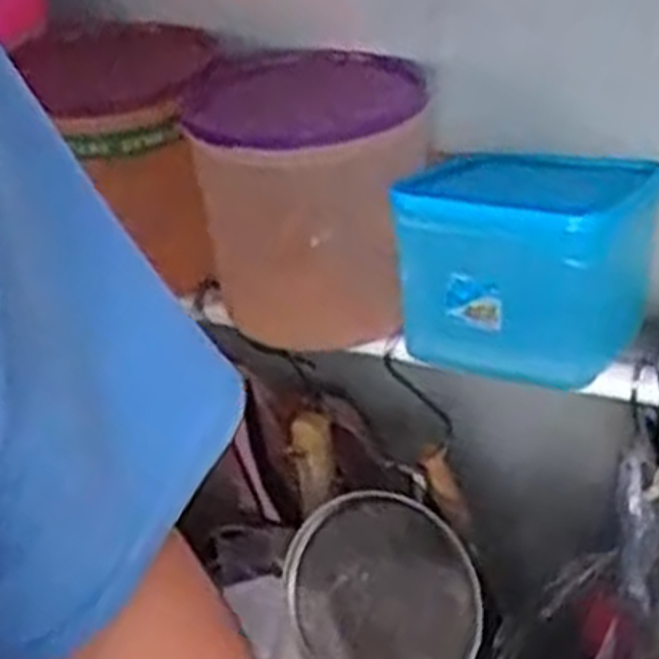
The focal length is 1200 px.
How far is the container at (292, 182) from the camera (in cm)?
73.8
